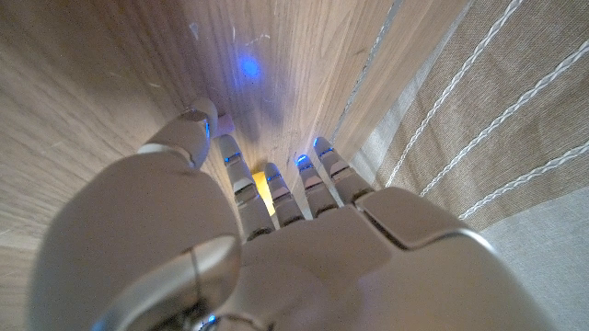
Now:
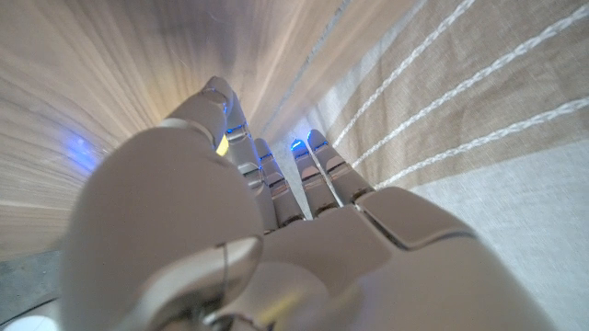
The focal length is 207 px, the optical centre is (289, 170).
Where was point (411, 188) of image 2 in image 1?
[497, 221]
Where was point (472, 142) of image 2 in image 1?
[564, 155]
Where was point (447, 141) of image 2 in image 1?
[527, 159]
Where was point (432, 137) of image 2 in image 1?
[504, 158]
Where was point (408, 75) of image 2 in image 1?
[453, 102]
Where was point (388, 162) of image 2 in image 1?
[456, 194]
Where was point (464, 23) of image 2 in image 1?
[503, 40]
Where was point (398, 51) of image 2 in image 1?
[435, 82]
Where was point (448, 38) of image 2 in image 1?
[489, 57]
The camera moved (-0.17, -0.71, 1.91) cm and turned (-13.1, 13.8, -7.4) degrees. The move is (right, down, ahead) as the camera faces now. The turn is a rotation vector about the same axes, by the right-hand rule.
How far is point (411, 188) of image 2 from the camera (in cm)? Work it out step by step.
In image 1: (497, 221)
Lens distortion: small
With the camera's turn undone = (497, 221) rotated by (13.1, -13.8, 7.4) degrees = (407, 186)
Shift in x = 407 - 411 = -4 px, too small to triangulate
Depth by eye ≈ 59.2 cm
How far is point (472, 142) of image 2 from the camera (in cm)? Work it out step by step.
In image 1: (564, 155)
Lens distortion: small
With the camera's turn undone = (564, 155) rotated by (13.1, -13.8, 7.4) degrees = (464, 141)
Shift in x = 464 - 472 = -8 px, too small to triangulate
Depth by eye ≈ 41.5 cm
